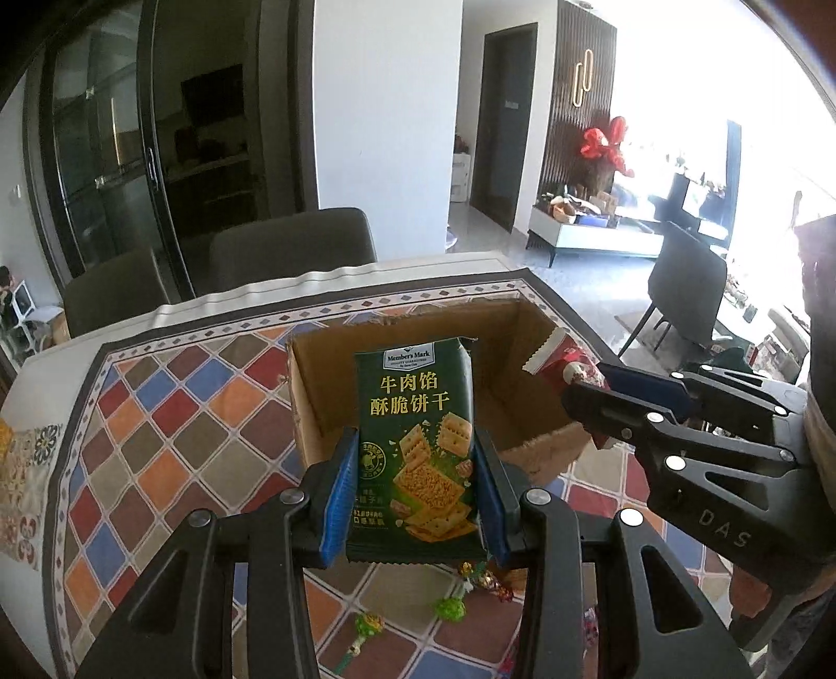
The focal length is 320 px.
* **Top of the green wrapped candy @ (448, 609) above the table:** 0.9 in.
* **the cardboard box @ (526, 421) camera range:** 13.8 in.
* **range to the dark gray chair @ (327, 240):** 25.3 in.
